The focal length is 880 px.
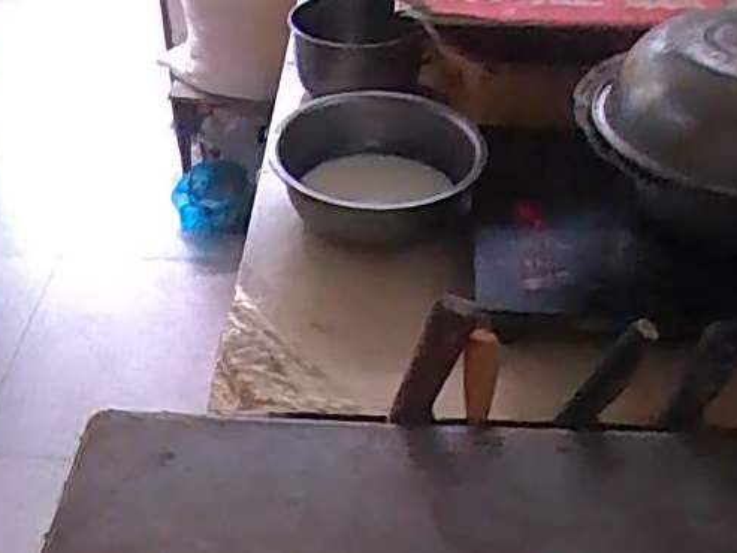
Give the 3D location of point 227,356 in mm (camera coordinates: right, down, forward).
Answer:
(-118, 67, 733)

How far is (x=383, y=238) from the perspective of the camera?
87.4 cm

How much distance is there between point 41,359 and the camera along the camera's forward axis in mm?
2021

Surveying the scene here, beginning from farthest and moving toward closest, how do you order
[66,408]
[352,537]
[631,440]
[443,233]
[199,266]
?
[199,266] > [66,408] > [443,233] > [631,440] > [352,537]

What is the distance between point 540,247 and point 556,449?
0.199 meters

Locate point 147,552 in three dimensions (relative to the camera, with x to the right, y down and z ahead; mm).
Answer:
(-148, 184, 580)

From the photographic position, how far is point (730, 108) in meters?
0.662

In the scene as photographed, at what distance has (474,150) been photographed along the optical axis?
0.892 meters

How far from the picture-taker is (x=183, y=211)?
224.4 cm

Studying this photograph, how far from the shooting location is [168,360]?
199.9 cm

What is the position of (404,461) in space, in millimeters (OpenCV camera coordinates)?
(26, 134, 639)

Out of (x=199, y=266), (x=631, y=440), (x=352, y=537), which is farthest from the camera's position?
(x=199, y=266)

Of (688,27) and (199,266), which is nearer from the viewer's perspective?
(688,27)

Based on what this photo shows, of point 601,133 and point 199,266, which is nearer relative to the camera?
point 601,133

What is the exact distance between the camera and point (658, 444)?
66.2cm

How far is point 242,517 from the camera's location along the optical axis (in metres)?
0.605

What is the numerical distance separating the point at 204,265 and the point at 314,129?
4.168 ft

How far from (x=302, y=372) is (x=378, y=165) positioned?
0.289 m

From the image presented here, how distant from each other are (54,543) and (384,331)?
30.7 centimetres

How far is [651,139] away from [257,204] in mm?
410

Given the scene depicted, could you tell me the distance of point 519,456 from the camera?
0.651 metres

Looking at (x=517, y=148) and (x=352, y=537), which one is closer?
(x=352, y=537)

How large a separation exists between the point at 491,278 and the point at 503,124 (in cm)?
26.6
